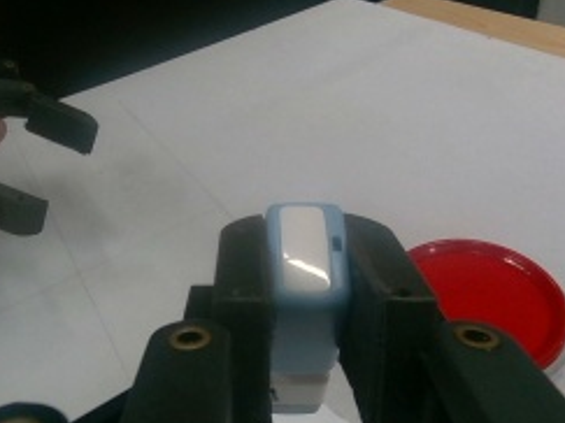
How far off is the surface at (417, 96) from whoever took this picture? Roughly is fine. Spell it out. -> three hundred eighty-seven millimetres
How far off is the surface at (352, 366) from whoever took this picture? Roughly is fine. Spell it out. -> eighty-seven millimetres
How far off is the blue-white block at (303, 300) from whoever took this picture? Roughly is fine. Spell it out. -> eighty-seven millimetres
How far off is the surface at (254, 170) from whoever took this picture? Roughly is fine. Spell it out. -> three hundred thirty-seven millimetres
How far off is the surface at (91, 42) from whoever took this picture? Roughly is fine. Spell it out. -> five hundred seventy-two millimetres
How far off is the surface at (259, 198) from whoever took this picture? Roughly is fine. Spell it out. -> three hundred fourteen millimetres
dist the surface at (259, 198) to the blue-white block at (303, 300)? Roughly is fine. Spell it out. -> two hundred twenty-nine millimetres
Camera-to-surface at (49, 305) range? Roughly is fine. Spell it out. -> two hundred sixty-two millimetres
